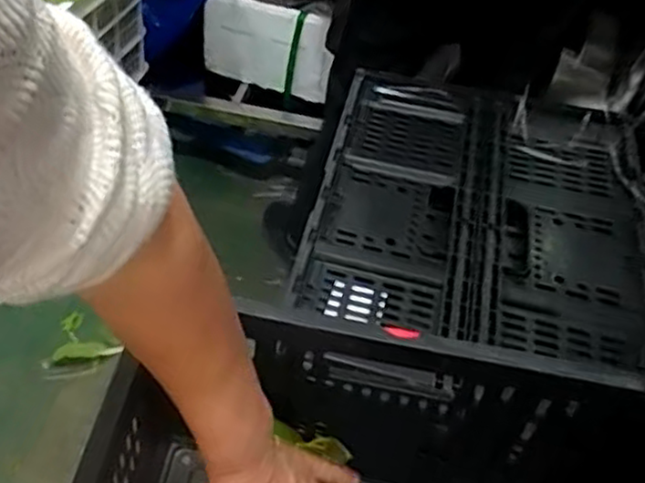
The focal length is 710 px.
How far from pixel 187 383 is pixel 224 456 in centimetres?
6.9

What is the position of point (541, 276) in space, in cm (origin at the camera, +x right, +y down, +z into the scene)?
(24.9, 4.0, 89.3)

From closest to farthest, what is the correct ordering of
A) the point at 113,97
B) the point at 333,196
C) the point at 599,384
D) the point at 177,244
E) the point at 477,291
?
the point at 113,97, the point at 177,244, the point at 599,384, the point at 477,291, the point at 333,196

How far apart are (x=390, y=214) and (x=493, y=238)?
123 mm

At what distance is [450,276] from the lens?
85.8 cm

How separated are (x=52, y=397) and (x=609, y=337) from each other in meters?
1.002

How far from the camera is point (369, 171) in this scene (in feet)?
3.242

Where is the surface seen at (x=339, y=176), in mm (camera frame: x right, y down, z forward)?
(20, -88, 975)

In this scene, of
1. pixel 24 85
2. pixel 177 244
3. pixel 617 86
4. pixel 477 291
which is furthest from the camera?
pixel 617 86

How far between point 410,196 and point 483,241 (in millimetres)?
123

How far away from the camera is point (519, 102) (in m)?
1.087

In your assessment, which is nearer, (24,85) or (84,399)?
(24,85)

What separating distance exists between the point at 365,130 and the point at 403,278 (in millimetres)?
288

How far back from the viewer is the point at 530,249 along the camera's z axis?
0.935 metres

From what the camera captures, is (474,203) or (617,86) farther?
(617,86)

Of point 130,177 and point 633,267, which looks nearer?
point 130,177

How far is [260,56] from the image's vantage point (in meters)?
1.666

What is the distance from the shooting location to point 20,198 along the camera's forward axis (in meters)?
0.221

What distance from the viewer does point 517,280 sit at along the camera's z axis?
34.46 inches

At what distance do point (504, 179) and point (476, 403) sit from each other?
0.459 m

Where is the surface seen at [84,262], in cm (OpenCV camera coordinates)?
(-9.6, 0.9, 27.6)

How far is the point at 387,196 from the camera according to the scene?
96.8 centimetres

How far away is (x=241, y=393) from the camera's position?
1.468ft
